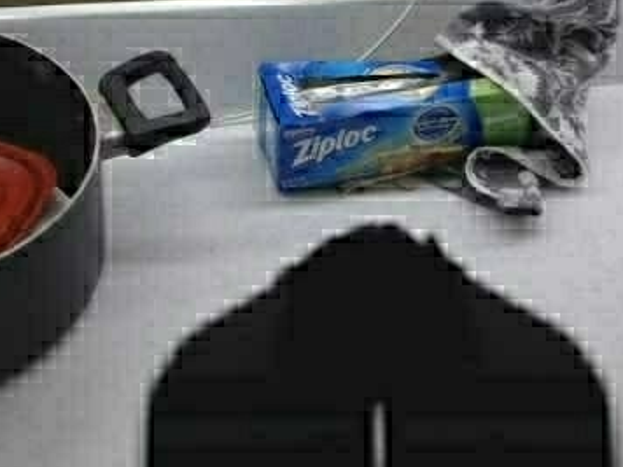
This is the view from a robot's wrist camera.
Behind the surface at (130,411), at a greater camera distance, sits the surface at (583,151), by 16 cm.
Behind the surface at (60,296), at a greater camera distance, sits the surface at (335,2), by 14 cm.
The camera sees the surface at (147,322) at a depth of 69 cm.
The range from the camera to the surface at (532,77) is 77 cm.
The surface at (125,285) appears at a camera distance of 71 cm.
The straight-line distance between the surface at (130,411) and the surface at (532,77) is 34 cm.
